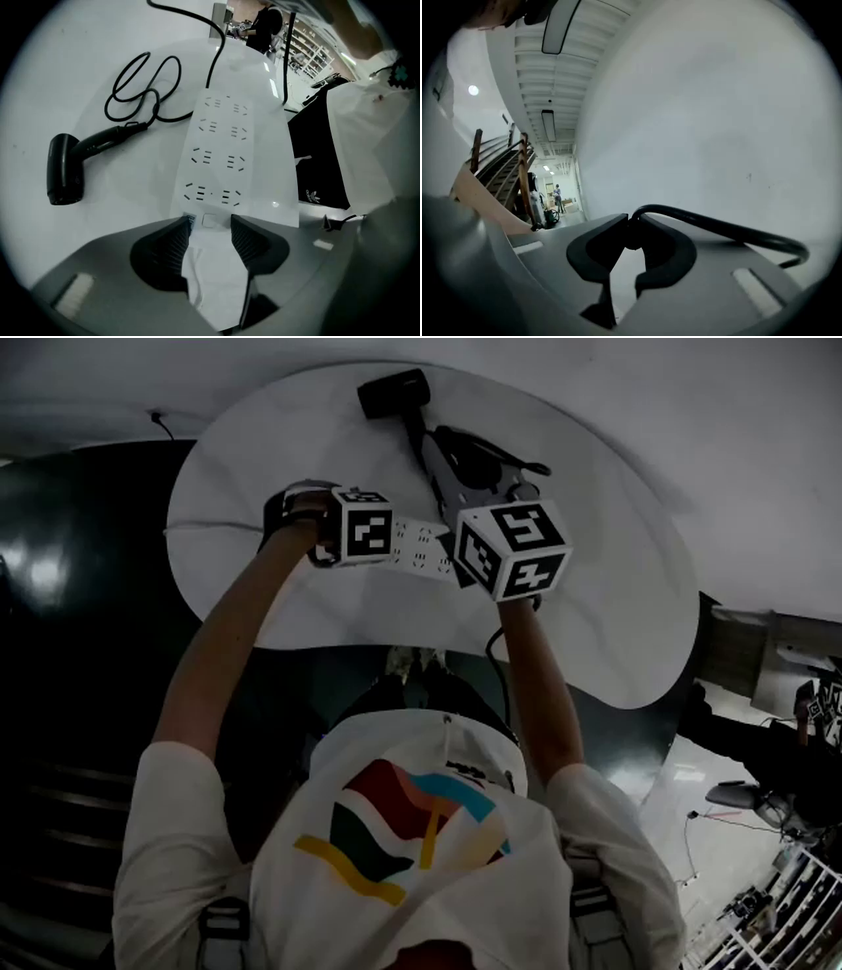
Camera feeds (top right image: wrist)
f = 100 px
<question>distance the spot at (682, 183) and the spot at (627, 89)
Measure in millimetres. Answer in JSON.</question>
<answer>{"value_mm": 620}</answer>
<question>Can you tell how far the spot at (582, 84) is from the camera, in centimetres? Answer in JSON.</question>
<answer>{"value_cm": 129.3}</answer>
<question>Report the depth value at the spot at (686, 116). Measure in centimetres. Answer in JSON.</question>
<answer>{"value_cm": 29.7}</answer>
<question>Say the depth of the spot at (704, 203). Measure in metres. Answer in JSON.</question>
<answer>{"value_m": 0.274}</answer>
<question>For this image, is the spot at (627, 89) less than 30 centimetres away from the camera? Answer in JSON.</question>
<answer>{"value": false}</answer>
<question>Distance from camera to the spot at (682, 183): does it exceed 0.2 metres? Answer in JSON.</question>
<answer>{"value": true}</answer>
